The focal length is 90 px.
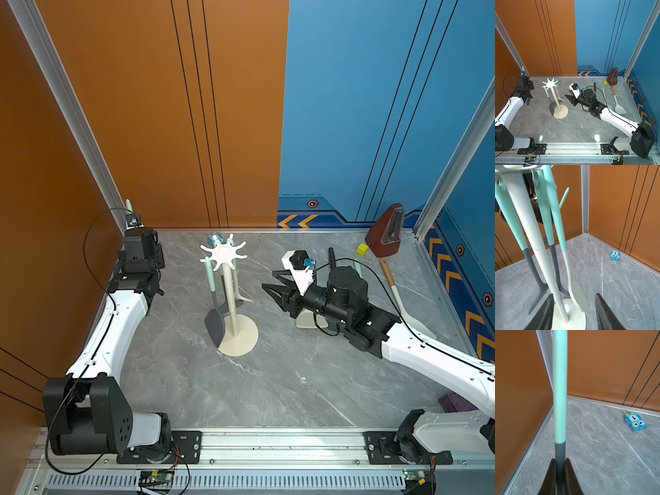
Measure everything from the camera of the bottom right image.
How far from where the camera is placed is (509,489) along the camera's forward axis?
0.908 ft

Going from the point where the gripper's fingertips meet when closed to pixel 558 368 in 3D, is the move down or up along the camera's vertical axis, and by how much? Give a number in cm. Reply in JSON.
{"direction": "up", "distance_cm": 8.0}

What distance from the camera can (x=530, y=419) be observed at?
0.362 meters

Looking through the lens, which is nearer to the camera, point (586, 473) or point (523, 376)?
point (523, 376)

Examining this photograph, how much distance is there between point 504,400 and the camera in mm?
236

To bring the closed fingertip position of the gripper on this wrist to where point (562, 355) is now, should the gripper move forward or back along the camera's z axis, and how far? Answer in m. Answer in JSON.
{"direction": "back", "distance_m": 0.029}

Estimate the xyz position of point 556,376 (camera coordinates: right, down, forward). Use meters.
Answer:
(-0.017, -0.027, 0.070)

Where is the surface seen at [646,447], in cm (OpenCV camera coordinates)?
(22.8, 11.0, 36.4)

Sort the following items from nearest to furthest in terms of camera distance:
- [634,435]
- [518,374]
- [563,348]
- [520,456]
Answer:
[563,348] → [518,374] → [520,456] → [634,435]

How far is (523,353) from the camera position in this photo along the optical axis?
26.6 centimetres

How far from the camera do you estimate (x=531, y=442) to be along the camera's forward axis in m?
0.381

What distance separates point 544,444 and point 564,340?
1.205ft

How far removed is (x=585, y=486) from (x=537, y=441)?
22.6 centimetres

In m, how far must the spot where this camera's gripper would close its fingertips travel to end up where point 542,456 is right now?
0.289

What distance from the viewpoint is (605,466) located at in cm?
32.5

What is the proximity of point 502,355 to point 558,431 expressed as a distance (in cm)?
26.8

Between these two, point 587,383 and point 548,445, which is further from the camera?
point 587,383

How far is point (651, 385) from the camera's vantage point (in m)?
0.392

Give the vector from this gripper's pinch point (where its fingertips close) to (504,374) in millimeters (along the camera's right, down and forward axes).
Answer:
(-184, -148, 127)

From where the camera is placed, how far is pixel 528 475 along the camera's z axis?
301 mm

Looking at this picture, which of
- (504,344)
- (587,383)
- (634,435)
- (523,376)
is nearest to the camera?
(504,344)

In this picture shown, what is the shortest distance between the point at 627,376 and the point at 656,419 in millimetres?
201

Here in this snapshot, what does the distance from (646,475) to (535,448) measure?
372 millimetres

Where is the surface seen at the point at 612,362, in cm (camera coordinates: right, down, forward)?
(11.9, -17.0, 35.9)

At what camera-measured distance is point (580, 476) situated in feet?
1.004

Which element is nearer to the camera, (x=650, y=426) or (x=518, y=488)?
(x=518, y=488)

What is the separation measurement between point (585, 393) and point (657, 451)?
0.341 m
